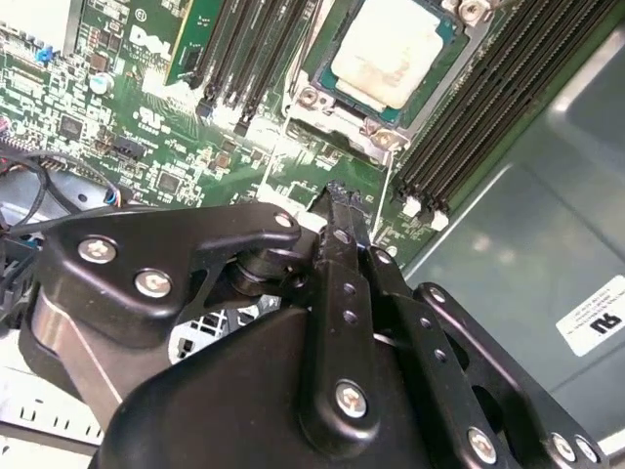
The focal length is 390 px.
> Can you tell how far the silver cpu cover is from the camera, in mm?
195 millimeters
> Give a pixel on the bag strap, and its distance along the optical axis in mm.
No bag strap in this image
